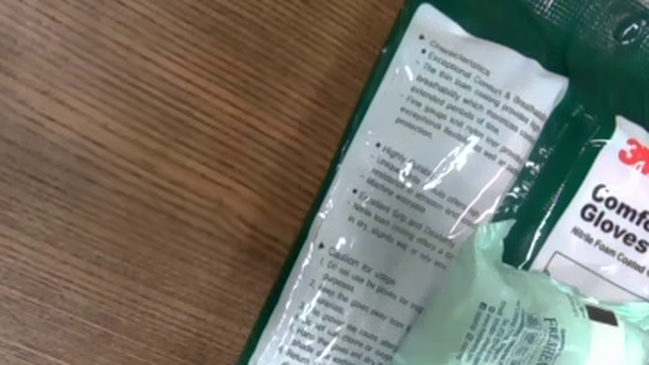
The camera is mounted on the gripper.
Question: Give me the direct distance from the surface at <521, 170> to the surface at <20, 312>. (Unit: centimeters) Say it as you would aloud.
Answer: Sixteen centimetres

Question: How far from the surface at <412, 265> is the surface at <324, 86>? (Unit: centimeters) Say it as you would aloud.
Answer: Six centimetres

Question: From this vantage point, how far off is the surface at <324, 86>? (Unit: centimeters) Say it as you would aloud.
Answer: Eighteen centimetres

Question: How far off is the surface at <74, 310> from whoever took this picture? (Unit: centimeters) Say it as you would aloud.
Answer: Seventeen centimetres

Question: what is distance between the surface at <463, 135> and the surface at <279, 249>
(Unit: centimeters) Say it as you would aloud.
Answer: Seven centimetres

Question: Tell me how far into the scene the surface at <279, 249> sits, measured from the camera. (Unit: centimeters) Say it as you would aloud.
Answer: Eighteen centimetres

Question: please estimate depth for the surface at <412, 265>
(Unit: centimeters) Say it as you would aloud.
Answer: Eighteen centimetres

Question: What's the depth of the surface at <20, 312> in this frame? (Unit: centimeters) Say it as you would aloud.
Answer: Seventeen centimetres

